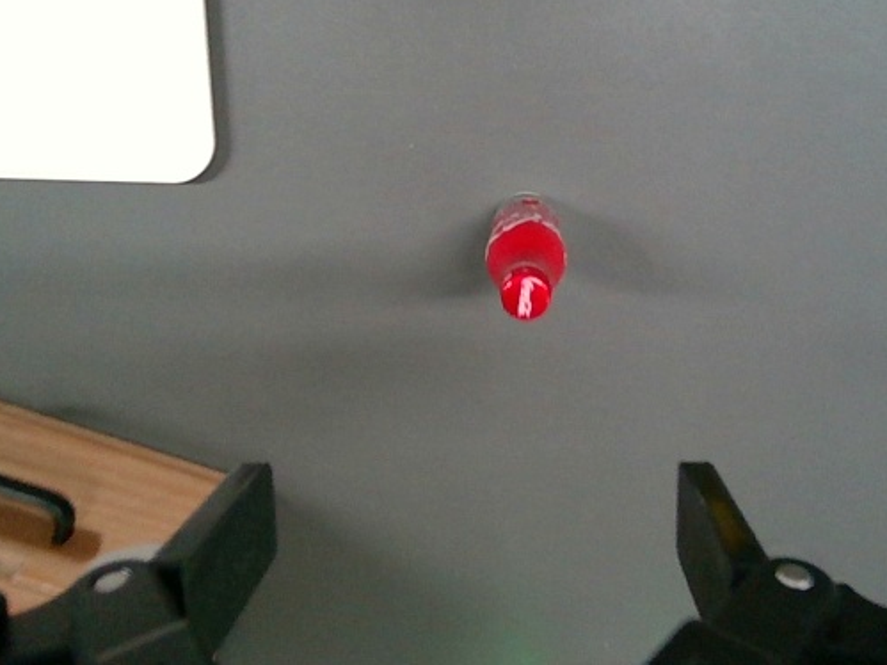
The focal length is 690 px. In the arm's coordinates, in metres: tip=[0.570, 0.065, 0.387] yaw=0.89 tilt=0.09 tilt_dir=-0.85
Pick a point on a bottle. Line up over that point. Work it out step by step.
Bottle: pixel (525, 255)
Going straight down, the gripper lands at: (507, 198)
Offset right in the picture ≈ 0.014 m
Offset up in the picture ≈ -0.014 m
Picture right, in the arm's axes = (cos(yaw), sin(yaw)) = (cos(0.89), sin(0.89)) = (0.629, 0.777)
Picture up, in the arm's axes = (-sin(yaw), cos(yaw)) = (-0.777, 0.629)
Move = offset right × picture right + offset up × picture up = 0.014 × (0.629, 0.777) + (-0.014) × (-0.777, 0.629) = (0.020, 0.002) m
New position = tip + move = (0.570, 0.065) + (0.020, 0.002) = (0.590, 0.067) m
Distance to move = √(0.020² + 0.002²) = 0.02010 m
Lined up to begin with (within 0.02 m)? 0.02010 ≥ 0.02, so no
